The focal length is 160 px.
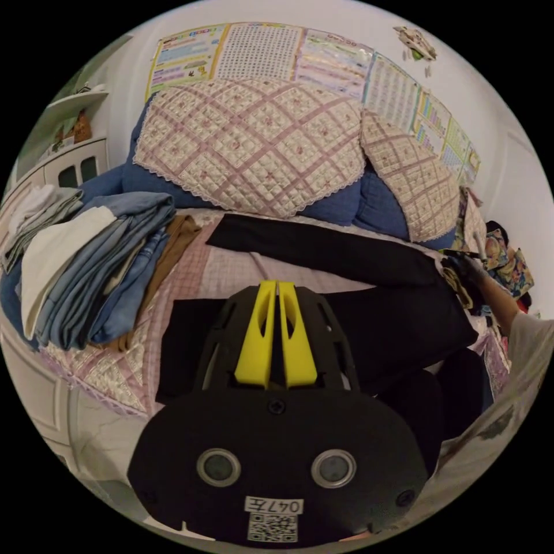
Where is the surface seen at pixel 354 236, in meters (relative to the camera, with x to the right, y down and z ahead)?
(0.431, -0.264, 0.861)

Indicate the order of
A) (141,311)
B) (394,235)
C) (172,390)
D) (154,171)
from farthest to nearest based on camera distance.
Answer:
(394,235) → (154,171) → (141,311) → (172,390)

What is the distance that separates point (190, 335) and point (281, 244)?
0.485 metres

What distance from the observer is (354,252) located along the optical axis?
0.746 m

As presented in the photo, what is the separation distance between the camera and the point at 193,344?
0.343 meters

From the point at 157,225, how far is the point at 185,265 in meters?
0.185

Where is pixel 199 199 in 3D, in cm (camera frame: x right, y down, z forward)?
(-40.5, -42.5, 71.9)

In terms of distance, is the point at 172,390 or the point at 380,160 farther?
the point at 380,160

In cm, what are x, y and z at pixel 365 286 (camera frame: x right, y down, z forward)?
(34.4, 1.7, 60.0)

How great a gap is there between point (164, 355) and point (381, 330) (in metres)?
0.617

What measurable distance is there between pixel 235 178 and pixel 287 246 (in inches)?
17.11

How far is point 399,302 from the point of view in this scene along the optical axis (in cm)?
54.7

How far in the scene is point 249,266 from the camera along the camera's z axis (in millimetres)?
556

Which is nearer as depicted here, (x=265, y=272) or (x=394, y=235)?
(x=265, y=272)

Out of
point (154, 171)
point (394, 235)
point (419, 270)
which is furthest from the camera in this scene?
point (394, 235)

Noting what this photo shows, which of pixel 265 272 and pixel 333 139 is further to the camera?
pixel 333 139

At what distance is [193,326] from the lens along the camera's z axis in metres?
0.373

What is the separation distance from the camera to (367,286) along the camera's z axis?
60.3 cm

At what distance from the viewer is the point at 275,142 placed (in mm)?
643

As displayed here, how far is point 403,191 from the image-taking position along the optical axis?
0.845 m

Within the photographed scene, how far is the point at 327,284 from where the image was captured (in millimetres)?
568

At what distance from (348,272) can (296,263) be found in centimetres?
22.4

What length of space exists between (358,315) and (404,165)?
1.169 metres
